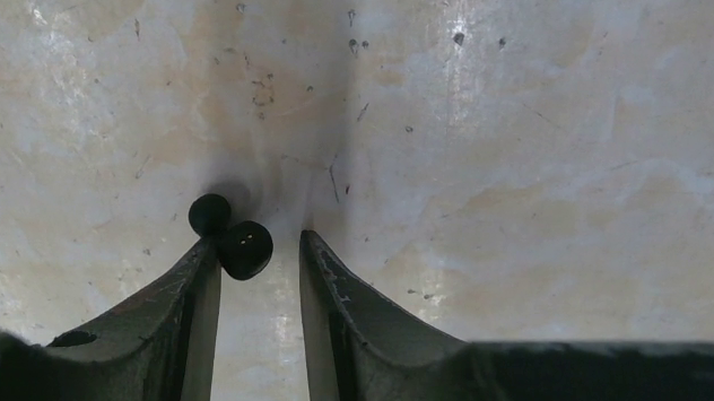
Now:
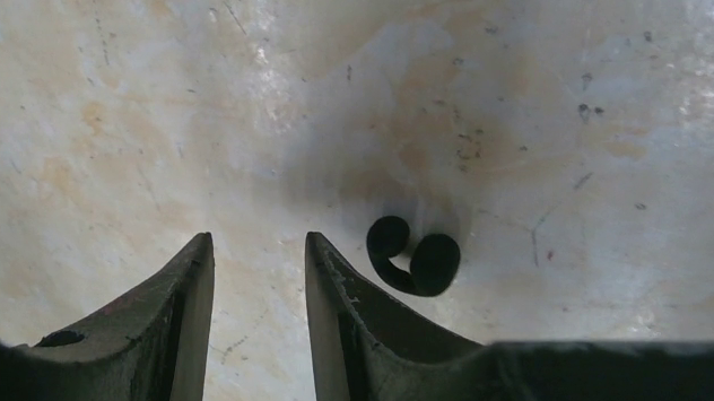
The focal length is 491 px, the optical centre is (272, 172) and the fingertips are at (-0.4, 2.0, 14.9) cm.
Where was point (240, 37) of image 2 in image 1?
out of view
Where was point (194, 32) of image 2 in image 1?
out of view
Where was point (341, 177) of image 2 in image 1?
[144, 143]
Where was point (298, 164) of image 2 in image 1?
[97, 135]
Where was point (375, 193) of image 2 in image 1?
[180, 155]
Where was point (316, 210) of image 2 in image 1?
[124, 184]
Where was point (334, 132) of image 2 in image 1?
[131, 94]
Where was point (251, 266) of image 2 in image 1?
[60, 264]
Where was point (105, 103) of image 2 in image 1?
out of view
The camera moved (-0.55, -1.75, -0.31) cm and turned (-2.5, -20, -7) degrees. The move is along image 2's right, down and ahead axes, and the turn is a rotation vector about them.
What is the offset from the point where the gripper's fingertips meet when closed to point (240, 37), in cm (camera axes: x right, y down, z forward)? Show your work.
In image 1: out of view, so can't triangulate
Depth by eye ≈ 13.9 cm
Right of the camera = (x − centre x) × depth ÷ focal length = (240 − 272) × 13.9 ÷ 491 = -0.9 cm
Down from the camera = (y − centre y) × depth ÷ focal length = (37 − 172) × 13.9 ÷ 491 = -3.8 cm
From the fingertips = (right, down, depth) − fingertips = (-0.9, -3.8, 13.9) − (-0.4, 2.0, 14.9) = (-0.5, -5.8, -1.0) cm
Would closing now pinch that exact spot? no
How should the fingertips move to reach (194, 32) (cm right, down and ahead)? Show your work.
In image 1: out of view, so can't triangulate
Depth by eye ≈ 14.5 cm
Right of the camera = (x − centre x) × depth ÷ focal length = (194 − 272) × 14.5 ÷ 491 = -2.3 cm
Down from the camera = (y − centre y) × depth ÷ focal length = (32 − 172) × 14.5 ÷ 491 = -4.1 cm
From the fingertips = (right, down, depth) − fingertips = (-2.3, -4.1, 14.5) − (-0.4, 2.0, 14.9) = (-1.9, -6.1, -0.4) cm
Would closing now pinch that exact spot? no
